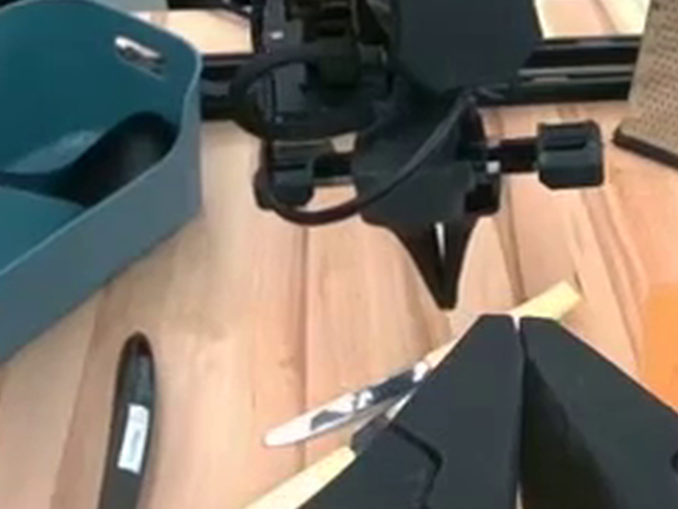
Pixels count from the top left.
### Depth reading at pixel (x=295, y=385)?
About 56.6cm

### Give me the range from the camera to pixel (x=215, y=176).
About 71.5cm

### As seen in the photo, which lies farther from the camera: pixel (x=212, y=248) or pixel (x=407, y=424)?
Pixel (x=212, y=248)

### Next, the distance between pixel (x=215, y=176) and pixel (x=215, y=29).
About 21.1cm

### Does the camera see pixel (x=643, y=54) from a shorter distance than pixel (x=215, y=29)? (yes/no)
Yes

